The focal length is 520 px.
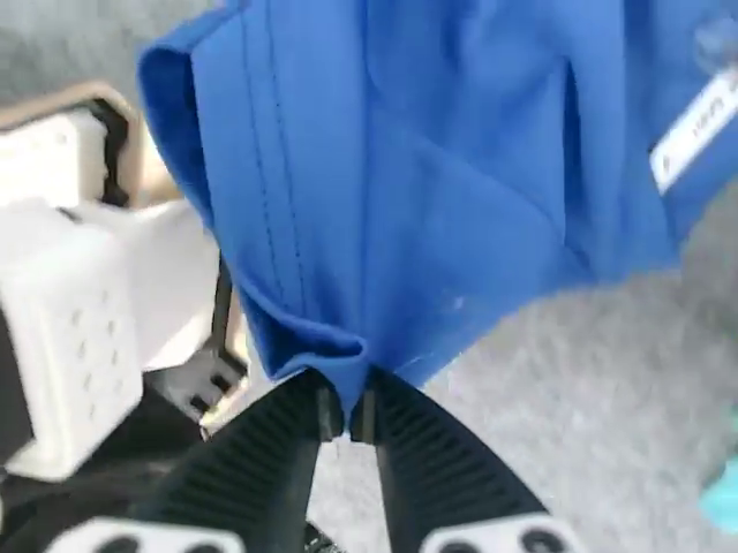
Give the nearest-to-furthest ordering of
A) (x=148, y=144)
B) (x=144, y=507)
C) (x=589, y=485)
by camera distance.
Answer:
1. (x=144, y=507)
2. (x=148, y=144)
3. (x=589, y=485)

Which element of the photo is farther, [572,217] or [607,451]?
[607,451]

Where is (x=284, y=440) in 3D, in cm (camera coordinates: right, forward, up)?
(-1.8, 10.1, -3.2)

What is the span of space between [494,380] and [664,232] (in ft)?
0.28

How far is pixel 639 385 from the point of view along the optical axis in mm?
200

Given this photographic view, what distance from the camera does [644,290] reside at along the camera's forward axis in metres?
0.18

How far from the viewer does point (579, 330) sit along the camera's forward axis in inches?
7.65

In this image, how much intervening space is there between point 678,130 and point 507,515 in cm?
13.6

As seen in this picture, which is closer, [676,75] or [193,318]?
[676,75]

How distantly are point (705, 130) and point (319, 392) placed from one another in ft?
0.46

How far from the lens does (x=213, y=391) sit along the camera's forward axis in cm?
22.8

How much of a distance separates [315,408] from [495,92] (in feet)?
0.33

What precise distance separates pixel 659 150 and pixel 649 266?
37 millimetres

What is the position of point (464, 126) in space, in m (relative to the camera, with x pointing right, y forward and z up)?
(0.025, 0.155, 0.045)

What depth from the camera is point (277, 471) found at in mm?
94

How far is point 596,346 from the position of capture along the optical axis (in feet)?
0.64

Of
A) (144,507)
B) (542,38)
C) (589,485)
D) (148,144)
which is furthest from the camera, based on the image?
(589,485)

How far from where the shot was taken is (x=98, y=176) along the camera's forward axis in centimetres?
19.1

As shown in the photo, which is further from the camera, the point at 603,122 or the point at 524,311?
the point at 524,311

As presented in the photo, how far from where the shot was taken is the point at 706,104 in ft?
0.52

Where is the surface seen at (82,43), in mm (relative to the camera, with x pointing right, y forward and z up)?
(-101, 178, 80)

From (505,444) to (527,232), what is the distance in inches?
4.13

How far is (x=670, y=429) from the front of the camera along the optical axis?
0.21m
